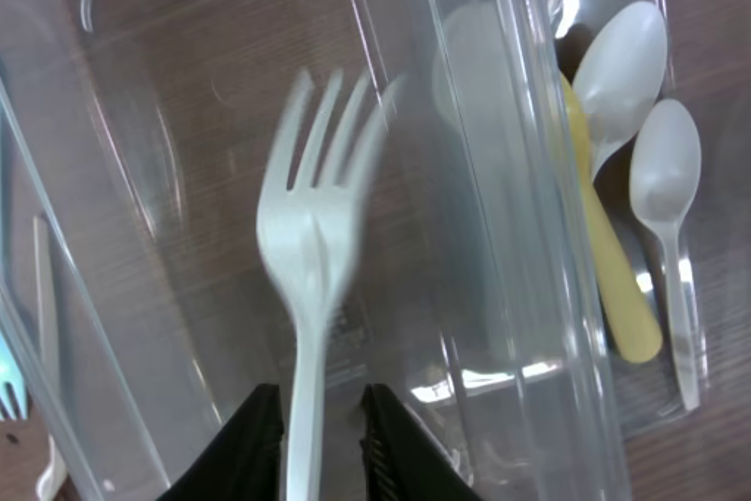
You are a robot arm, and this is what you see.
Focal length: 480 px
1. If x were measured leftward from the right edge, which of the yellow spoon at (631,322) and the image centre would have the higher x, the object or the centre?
The centre.
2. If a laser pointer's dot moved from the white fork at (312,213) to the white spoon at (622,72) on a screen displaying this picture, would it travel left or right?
Right.
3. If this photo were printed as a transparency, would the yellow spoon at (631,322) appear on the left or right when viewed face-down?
Left.
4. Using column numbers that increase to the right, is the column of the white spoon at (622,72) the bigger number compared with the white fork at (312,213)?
Yes.
